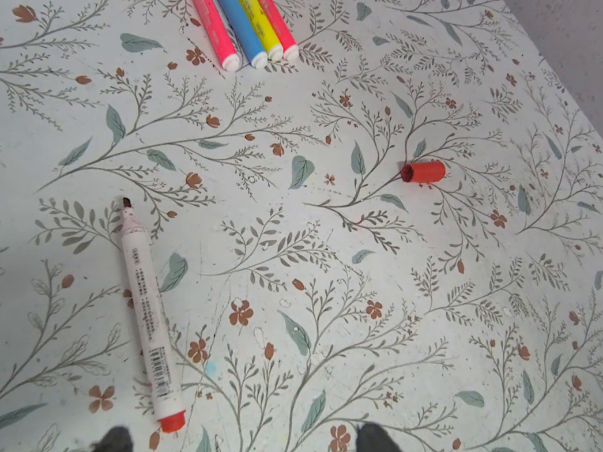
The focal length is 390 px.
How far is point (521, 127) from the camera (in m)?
0.444
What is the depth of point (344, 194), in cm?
32.1
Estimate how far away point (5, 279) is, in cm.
21.8
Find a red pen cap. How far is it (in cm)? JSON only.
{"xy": [424, 172], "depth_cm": 34.3}
